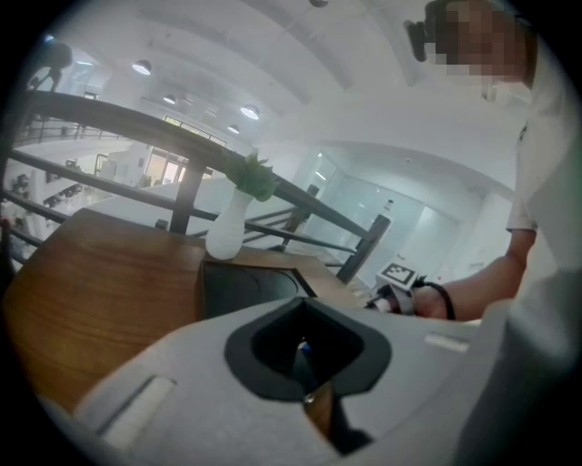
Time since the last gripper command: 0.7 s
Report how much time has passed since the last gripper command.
It has been 0.7 s since the last gripper command.
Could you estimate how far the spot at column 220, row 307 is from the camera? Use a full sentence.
Looking through the camera, the spot at column 220, row 307 is about 0.176 m away.
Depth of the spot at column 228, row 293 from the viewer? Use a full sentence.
The spot at column 228, row 293 sits 0.208 m from the camera.
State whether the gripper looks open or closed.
The gripper's jaws look closed at the tips, with a gap between them further back.
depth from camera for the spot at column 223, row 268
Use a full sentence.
Looking through the camera, the spot at column 223, row 268 is about 0.249 m away.
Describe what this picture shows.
A wide-angle view shows a wooden table with a black tray-like object and a white vase holding a green plant, beside a dark railing, with a person in a white shirt standing on the right.
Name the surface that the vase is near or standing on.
A brown wooden table.
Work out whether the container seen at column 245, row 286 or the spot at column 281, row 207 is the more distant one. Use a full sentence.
In this photo, of the container seen at column 245, row 286 and the spot at column 281, row 207, the more distant one is the spot at column 281, row 207.
